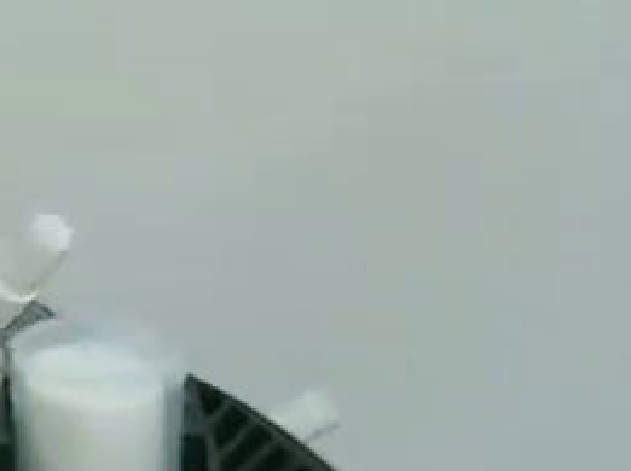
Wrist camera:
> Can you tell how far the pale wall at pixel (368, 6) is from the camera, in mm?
About 517 millimeters.
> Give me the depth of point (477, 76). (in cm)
Looks like 54.5 centimeters.
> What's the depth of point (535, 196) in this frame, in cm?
That's 58.9 centimeters.
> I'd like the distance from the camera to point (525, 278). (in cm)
Maybe 61.9 centimeters.
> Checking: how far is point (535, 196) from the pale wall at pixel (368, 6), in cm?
That's roughly 14.4 centimeters.
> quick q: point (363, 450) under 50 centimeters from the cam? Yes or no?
no
